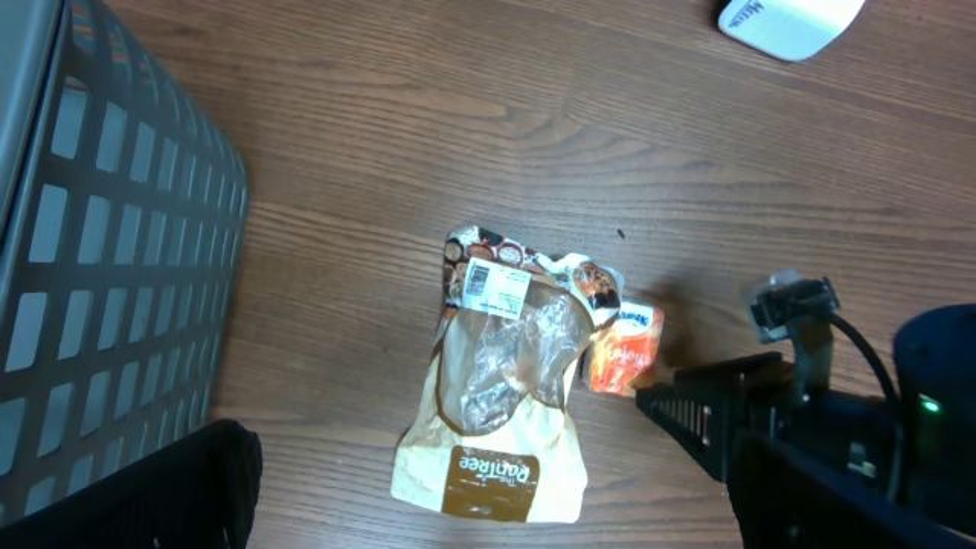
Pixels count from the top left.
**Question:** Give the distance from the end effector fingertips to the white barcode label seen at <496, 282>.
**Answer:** 28.5 cm

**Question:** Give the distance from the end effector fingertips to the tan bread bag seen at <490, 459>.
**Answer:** 29.8 cm

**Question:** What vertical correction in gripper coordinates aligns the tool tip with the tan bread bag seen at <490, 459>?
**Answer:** 21.7 cm down

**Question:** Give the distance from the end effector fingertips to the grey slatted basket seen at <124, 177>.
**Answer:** 20.3 cm

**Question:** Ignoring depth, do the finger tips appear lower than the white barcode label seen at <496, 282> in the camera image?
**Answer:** yes

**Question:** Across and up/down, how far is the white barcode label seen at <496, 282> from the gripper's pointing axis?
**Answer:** 0.4 cm right; 9.9 cm down

